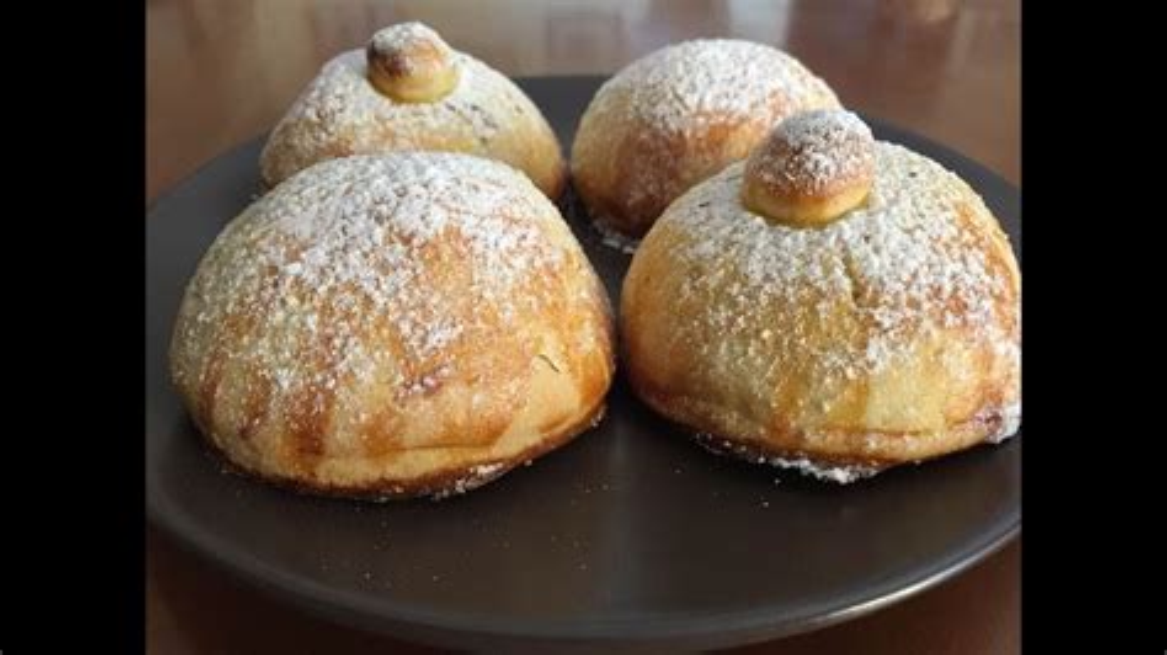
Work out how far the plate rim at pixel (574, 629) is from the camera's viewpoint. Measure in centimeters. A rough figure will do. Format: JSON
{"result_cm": 41}
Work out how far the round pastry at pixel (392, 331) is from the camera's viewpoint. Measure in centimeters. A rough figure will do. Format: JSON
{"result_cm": 44}
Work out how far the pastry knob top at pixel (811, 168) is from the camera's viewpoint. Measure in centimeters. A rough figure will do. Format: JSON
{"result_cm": 45}
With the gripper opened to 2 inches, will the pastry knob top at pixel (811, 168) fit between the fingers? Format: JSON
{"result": true}
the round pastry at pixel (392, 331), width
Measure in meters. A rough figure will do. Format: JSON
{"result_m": 0.10}
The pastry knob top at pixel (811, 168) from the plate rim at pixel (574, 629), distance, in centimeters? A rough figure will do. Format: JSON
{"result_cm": 12}
